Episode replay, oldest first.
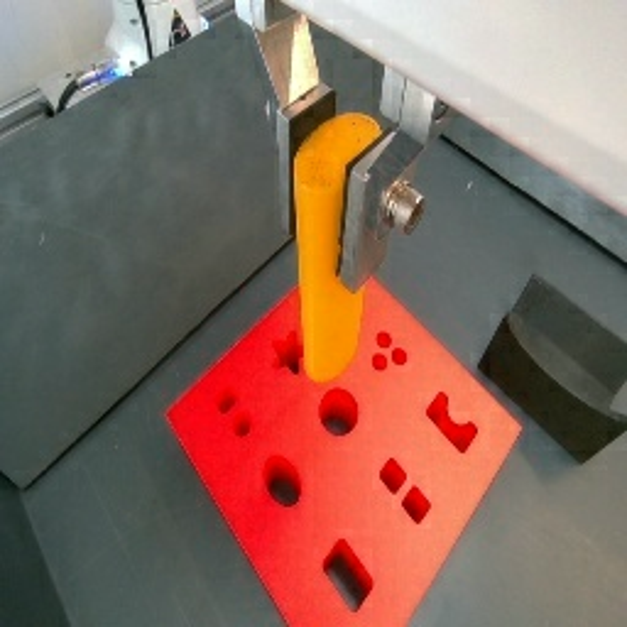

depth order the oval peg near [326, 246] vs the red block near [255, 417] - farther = red block
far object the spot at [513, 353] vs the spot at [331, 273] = spot at [513, 353]
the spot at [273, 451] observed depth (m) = 0.333
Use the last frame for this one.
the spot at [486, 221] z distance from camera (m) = 0.525
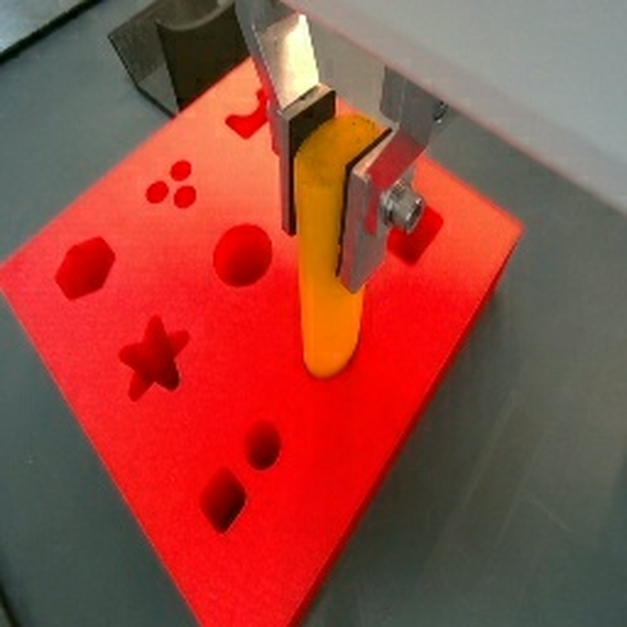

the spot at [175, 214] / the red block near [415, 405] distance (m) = 0.167
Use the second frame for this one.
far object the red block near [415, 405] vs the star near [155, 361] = star
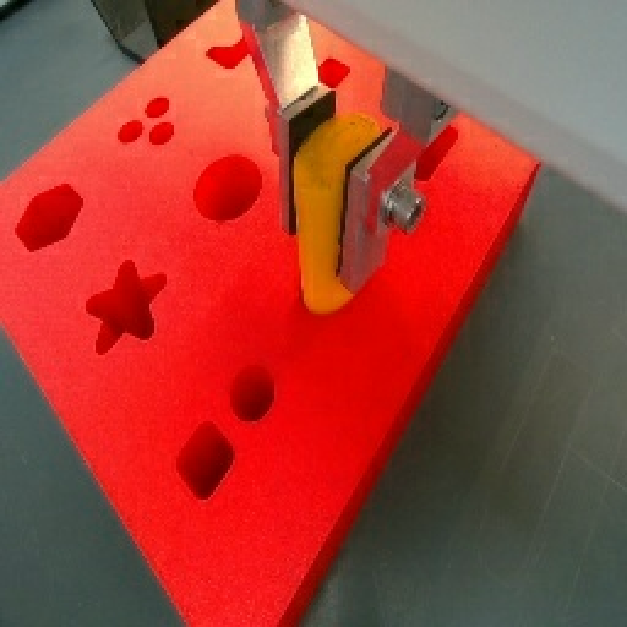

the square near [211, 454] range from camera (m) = 0.154
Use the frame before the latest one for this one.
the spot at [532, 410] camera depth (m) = 0.231
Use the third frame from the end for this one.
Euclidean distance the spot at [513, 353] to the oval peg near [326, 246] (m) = 0.315
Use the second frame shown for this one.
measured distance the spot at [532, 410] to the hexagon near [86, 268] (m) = 0.286
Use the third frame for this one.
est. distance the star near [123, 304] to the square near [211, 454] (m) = 0.074
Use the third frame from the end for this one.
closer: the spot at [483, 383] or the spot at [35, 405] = spot at [35, 405]
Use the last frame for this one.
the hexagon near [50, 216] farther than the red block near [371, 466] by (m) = 0.072
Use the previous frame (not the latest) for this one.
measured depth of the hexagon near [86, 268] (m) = 0.244
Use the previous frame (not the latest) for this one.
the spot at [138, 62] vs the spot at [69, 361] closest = spot at [69, 361]
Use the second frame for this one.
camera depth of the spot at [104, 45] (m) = 0.423
